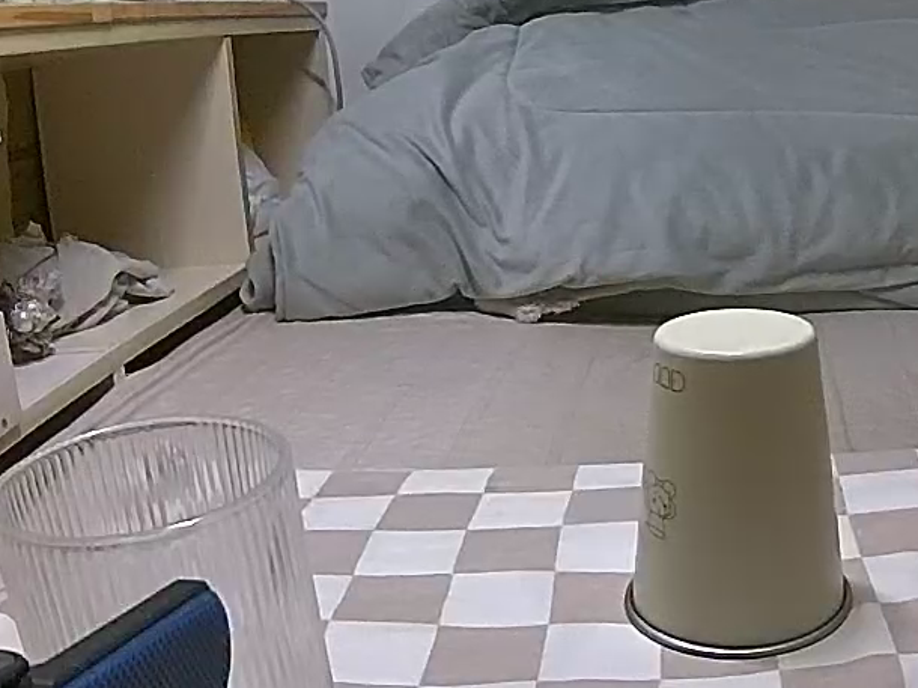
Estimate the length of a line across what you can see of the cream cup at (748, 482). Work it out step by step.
Actual size: about 6.8 cm
Edges: (641, 482), (835, 482)
Size in the image = 835 - 641 = 194 px
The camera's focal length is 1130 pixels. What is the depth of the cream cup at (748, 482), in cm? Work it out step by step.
Depth = focal length * actual size / size in the image = 1130 * 6.8 / 194 = 39.6 cm
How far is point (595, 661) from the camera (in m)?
0.37
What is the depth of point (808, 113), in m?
1.11
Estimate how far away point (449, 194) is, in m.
1.08
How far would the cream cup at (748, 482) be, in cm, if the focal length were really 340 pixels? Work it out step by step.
Depth = focal length * actual size / size in the image = 340 * 6.8 / 194 = 11.9 cm
